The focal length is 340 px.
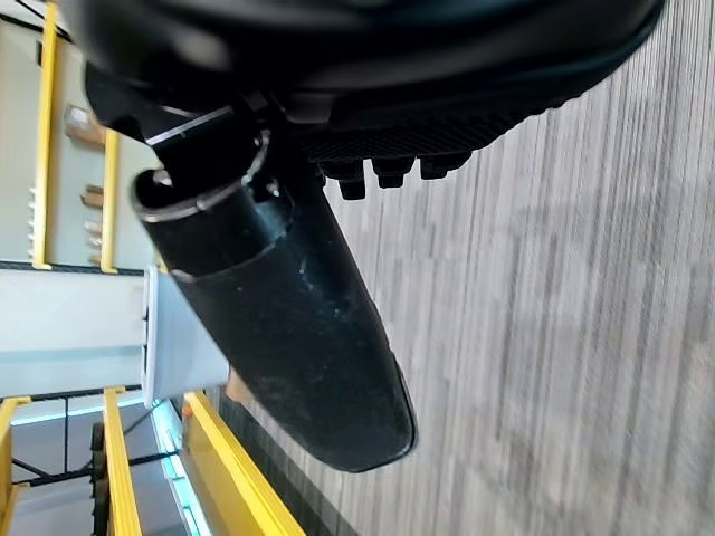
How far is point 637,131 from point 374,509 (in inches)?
43.83

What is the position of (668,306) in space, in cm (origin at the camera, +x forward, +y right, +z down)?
(50.1, 47.0, 4.2)

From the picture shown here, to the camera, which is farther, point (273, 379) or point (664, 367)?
point (664, 367)

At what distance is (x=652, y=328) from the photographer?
1.688ft

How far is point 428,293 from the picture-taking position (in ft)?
2.929

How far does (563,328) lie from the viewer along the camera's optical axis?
24.31 inches

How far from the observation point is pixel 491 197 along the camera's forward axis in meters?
0.762

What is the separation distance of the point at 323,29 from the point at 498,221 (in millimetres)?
774

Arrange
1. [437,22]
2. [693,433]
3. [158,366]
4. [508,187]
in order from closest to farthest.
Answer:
[437,22] → [693,433] → [508,187] → [158,366]

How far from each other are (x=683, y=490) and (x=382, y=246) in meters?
0.821

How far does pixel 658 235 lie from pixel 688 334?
153 millimetres

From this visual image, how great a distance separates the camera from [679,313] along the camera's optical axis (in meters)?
0.490

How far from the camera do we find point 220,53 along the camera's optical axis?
0.142 ft

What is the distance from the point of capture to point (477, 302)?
770 mm

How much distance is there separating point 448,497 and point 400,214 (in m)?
0.746

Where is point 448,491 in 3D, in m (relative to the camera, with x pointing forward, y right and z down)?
(0.795, 0.220, 0.505)

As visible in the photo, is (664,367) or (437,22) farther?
(664,367)

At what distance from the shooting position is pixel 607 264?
569 mm

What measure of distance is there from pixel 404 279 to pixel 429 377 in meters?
0.278

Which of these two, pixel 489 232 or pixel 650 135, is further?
pixel 489 232

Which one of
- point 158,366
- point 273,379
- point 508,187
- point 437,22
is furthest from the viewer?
point 158,366

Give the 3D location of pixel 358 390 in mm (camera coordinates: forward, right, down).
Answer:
(70, 0, 23)

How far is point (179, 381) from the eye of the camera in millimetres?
1332
